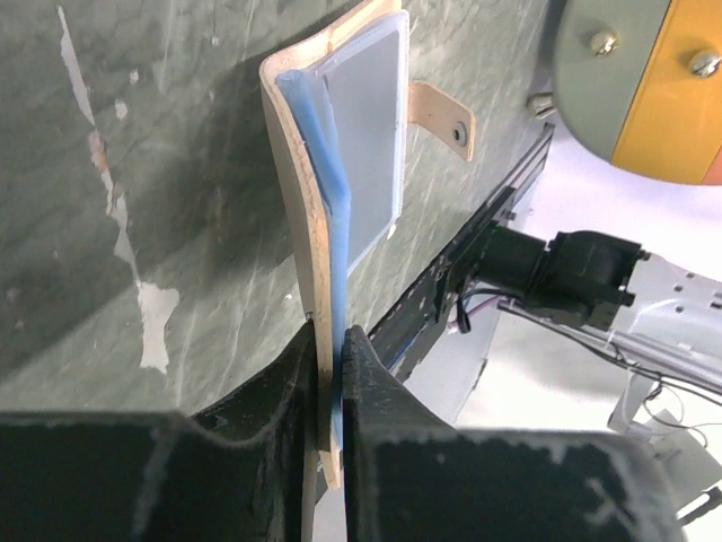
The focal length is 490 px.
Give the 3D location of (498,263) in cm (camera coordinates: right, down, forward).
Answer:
(13.7, -0.7, 48.9)

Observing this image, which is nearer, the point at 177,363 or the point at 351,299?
the point at 177,363

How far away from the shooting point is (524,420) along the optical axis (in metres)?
1.110

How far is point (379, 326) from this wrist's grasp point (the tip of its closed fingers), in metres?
0.209

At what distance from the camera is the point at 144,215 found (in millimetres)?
140

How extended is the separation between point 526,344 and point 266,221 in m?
1.053

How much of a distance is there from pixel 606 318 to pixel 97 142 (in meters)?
0.420

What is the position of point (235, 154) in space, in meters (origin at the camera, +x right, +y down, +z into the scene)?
(-0.042, -0.039, 0.163)

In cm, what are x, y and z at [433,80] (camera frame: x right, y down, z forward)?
(4.2, -10.9, 28.1)

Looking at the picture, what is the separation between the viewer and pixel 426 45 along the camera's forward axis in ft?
0.843

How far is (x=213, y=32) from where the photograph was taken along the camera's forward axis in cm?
13.8

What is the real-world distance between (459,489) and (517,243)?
0.484 meters

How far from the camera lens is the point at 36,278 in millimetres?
119

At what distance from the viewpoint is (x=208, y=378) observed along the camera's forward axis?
19.5 cm

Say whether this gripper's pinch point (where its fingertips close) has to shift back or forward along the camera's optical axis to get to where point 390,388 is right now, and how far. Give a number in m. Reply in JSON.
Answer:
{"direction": "back", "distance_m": 0.056}

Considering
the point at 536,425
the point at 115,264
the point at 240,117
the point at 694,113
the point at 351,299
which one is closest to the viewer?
the point at 115,264

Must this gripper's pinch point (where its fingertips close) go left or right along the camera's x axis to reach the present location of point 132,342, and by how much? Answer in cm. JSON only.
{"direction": "left", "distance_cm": 6.5}

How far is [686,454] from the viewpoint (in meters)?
0.770

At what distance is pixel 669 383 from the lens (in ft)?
2.562

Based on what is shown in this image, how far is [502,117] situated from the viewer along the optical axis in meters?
0.440

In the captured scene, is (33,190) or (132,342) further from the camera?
(132,342)

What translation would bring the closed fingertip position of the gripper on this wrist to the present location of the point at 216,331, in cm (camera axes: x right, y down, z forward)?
(-4.9, 0.5, 4.0)

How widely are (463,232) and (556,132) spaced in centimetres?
34.1

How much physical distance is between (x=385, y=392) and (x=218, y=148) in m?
0.103

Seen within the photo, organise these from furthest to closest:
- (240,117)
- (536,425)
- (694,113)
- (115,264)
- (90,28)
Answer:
1. (536,425)
2. (694,113)
3. (240,117)
4. (115,264)
5. (90,28)

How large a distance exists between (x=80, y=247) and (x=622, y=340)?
2.687 ft

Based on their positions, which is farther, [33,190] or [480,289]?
[480,289]
